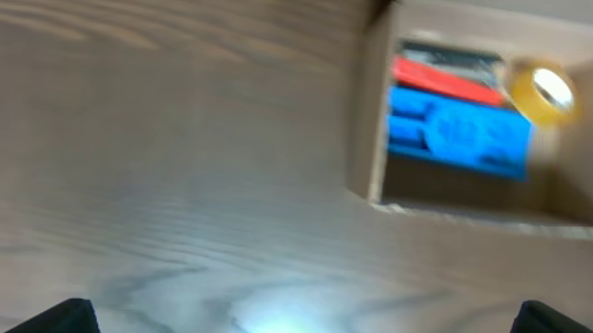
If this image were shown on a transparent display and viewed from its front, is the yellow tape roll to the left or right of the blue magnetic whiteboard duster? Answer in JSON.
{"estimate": "right"}

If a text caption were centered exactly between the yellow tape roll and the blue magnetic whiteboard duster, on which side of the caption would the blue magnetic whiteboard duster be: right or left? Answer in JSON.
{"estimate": "left"}

